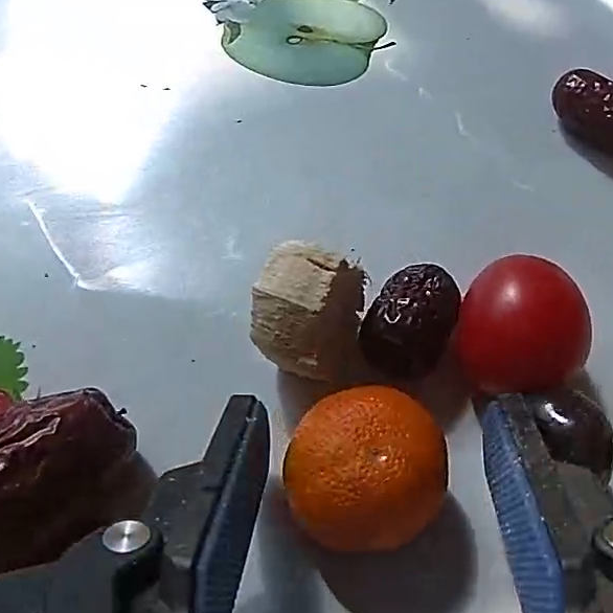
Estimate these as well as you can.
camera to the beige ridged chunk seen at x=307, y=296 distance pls approximately 12.3 centimetres
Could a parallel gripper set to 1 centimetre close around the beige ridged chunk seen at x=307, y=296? no
